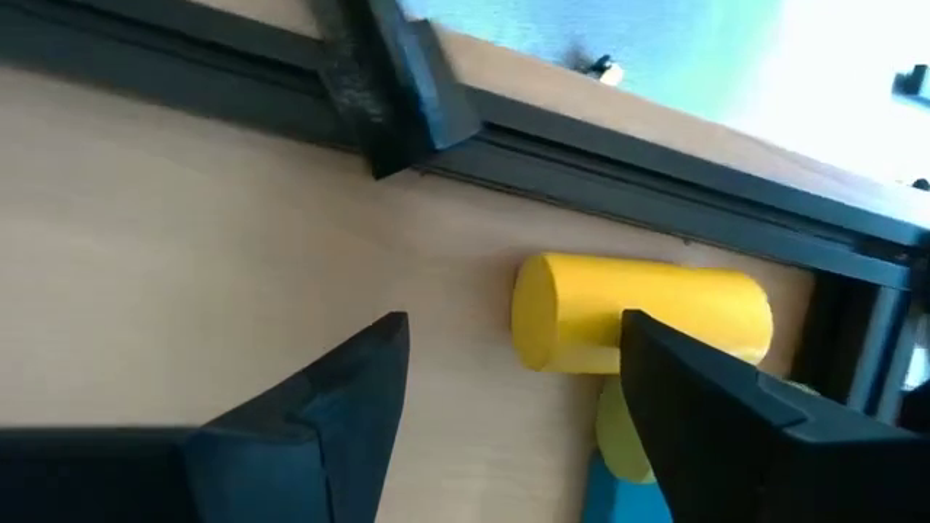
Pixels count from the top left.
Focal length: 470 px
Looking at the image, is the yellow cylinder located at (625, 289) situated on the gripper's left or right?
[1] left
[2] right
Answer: 2
